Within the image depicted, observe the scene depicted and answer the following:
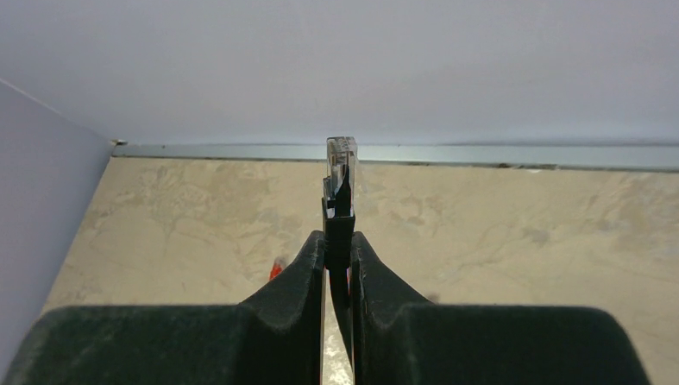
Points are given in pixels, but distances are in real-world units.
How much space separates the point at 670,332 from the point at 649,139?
0.175 metres

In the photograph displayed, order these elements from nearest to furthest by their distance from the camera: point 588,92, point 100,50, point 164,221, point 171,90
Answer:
point 588,92 → point 100,50 → point 171,90 → point 164,221

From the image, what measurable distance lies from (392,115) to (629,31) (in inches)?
8.52

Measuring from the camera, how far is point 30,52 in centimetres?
47.6

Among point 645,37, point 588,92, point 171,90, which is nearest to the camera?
point 645,37

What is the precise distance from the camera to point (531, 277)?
34.3 centimetres

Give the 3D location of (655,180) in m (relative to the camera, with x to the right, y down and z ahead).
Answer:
(0.285, -0.010, 0.332)

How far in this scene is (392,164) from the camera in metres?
0.447

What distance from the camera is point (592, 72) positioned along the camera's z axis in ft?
0.962

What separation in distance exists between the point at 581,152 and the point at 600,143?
0.78 inches

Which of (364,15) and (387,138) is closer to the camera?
(364,15)

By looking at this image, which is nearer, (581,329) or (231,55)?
(581,329)

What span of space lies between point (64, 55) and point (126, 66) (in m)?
0.084

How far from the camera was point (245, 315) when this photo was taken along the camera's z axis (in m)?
0.037

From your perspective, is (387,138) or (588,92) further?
(387,138)

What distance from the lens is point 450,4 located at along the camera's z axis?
10.57 inches

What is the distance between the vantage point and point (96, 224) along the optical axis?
629 mm

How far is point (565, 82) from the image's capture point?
0.310m

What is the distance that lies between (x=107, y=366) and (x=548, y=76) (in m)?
0.355

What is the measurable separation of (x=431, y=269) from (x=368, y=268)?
0.297 metres

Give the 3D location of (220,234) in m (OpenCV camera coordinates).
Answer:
(-0.163, 0.057, 0.512)

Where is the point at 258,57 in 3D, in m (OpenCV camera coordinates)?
(-0.082, -0.136, 0.379)

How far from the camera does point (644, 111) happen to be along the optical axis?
321 mm
